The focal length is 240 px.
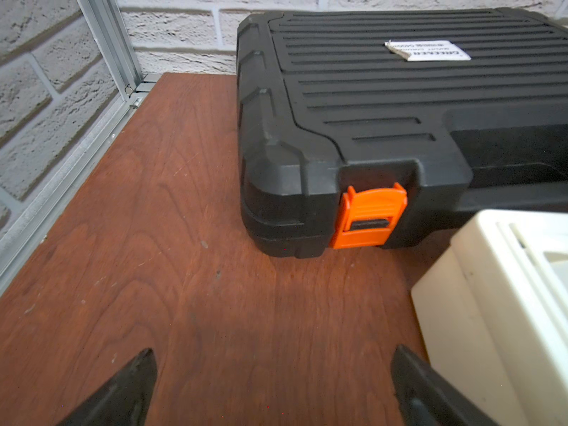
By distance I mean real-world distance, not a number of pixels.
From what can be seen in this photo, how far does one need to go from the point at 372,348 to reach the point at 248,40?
25.1cm

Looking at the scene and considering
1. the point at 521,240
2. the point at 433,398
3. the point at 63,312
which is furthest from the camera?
the point at 63,312

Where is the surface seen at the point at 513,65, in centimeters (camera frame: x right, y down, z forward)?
(17.9, -10.8, 19.4)

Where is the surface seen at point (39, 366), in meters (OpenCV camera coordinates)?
(-0.145, 0.085, 0.135)

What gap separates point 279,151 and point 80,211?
0.20 m

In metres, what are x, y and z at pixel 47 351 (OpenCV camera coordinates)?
(-0.146, 0.079, 0.140)

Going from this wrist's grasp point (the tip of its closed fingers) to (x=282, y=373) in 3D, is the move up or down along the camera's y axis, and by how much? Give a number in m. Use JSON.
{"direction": "down", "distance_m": 0.034}

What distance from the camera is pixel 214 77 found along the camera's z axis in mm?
364

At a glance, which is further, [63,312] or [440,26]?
[440,26]

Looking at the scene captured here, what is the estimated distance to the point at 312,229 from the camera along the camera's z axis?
0.14m

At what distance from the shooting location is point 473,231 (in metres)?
0.11

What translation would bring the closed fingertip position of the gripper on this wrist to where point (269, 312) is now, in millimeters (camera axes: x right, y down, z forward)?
(-7, 9, 60)

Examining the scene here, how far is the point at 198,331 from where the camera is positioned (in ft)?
0.48

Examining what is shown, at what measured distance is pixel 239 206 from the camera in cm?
20.9

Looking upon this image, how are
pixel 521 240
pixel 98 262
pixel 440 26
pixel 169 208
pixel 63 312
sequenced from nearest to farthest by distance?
pixel 521 240 < pixel 63 312 < pixel 98 262 < pixel 169 208 < pixel 440 26

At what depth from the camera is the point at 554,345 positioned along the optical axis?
0.265ft

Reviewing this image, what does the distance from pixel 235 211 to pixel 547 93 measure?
234 millimetres

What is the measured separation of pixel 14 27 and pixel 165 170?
20.1 centimetres

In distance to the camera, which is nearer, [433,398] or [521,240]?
[433,398]

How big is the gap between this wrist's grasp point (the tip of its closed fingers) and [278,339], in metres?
0.06

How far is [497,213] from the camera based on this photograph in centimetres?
11.0

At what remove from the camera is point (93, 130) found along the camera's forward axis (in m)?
0.33

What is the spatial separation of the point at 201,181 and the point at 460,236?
20.2 centimetres

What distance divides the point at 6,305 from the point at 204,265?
0.440ft

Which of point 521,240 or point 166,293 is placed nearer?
point 521,240

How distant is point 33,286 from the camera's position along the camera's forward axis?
6.50 inches

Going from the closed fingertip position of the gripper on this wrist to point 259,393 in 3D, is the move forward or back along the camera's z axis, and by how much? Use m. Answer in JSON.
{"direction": "forward", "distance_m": 0.035}
